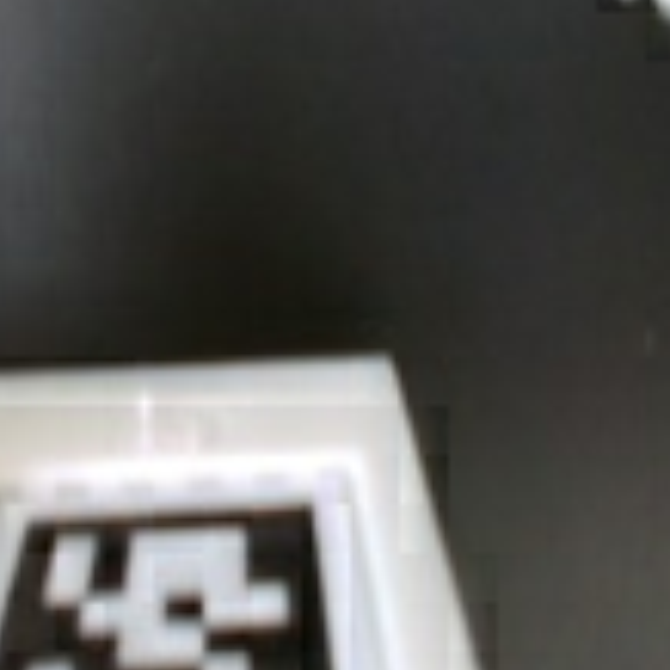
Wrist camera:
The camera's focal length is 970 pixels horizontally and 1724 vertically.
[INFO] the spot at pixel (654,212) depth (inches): 4.1
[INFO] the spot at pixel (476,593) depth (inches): 4.3
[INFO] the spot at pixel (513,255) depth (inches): 4.1
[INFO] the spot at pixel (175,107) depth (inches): 3.8
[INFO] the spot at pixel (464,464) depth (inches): 4.2
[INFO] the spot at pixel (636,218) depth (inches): 4.1
